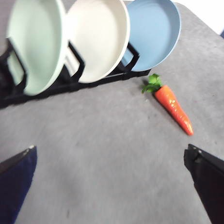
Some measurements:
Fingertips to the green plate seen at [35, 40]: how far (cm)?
Measured at the fingertips, my distance to the green plate seen at [35, 40] is 39 cm.
